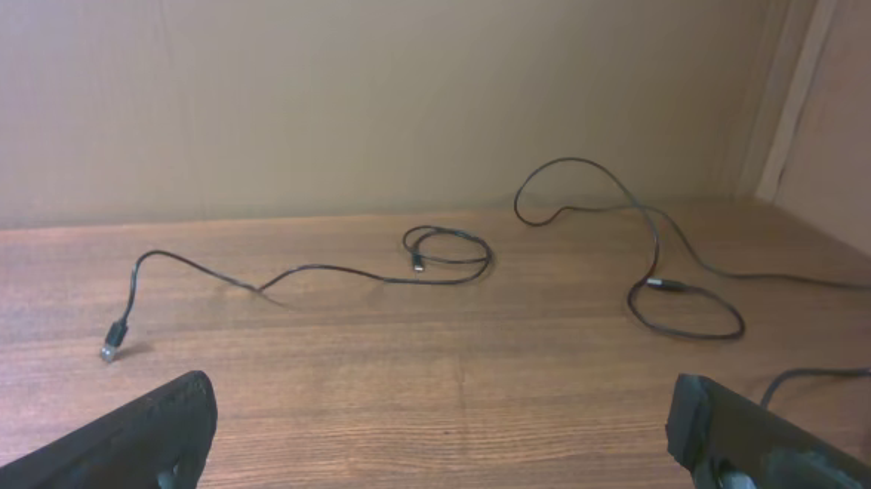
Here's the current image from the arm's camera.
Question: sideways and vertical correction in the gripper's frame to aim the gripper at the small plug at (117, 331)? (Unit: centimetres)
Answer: It's 26.8 cm left and 16.7 cm down in the gripper's frame.

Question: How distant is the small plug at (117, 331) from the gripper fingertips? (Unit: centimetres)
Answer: 39.4 cm away.

